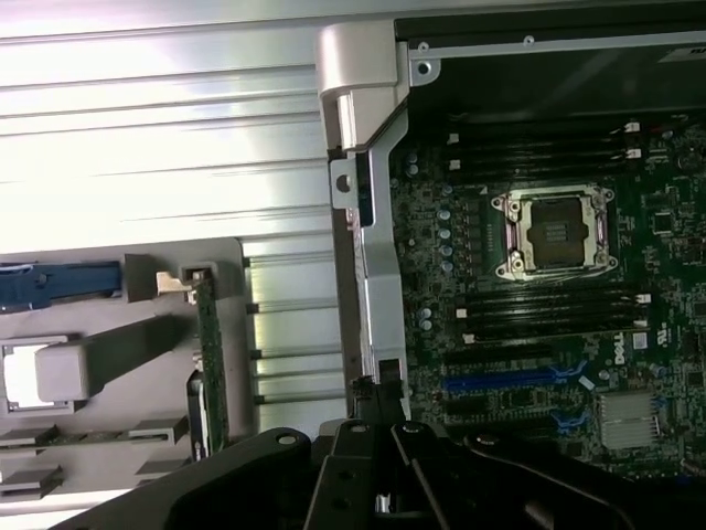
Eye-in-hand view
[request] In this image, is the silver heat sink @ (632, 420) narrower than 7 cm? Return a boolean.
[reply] true
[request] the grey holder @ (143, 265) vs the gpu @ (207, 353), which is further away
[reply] the grey holder
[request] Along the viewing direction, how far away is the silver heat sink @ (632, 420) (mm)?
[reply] about 351 mm
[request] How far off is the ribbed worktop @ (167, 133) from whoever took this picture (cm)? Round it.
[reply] about 36 cm
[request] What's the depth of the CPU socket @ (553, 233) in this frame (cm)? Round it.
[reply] about 35 cm
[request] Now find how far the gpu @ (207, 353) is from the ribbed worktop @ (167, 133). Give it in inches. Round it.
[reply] about 8 in
